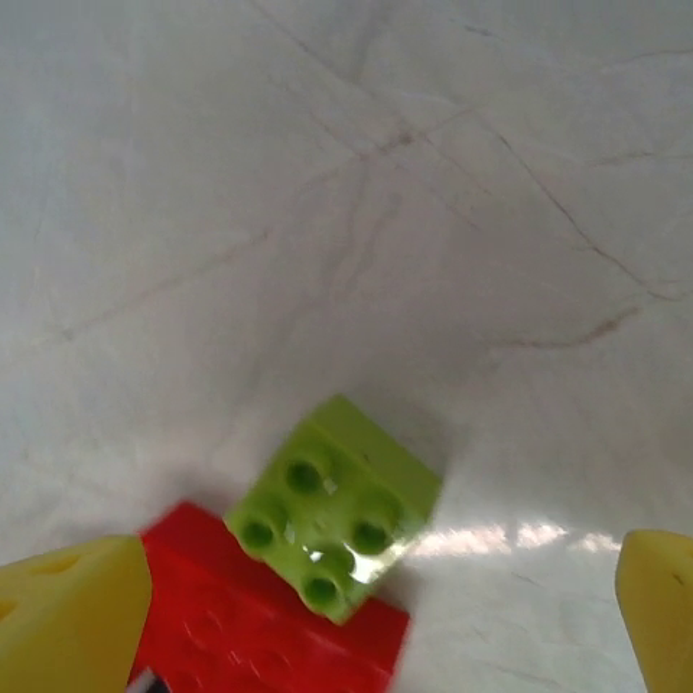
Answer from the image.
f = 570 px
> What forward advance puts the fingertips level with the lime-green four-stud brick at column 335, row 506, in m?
0.017 m
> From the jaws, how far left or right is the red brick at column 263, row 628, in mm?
24 mm to the left
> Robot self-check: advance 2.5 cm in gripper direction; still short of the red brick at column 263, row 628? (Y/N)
N
